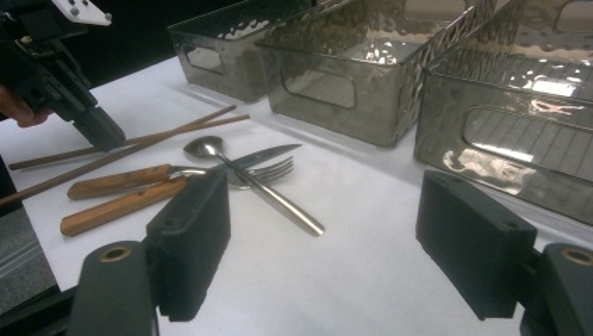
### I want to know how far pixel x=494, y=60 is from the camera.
It's roughly 0.321 metres from the lens.

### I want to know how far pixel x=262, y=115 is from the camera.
It's roughly 0.344 metres from the lens.

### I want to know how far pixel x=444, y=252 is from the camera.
It's roughly 0.089 metres from the lens.

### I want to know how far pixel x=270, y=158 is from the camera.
It's roughly 0.278 metres from the lens.

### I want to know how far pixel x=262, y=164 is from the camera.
It's roughly 0.274 metres from the lens.

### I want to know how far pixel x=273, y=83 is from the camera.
It's roughly 0.313 metres from the lens.

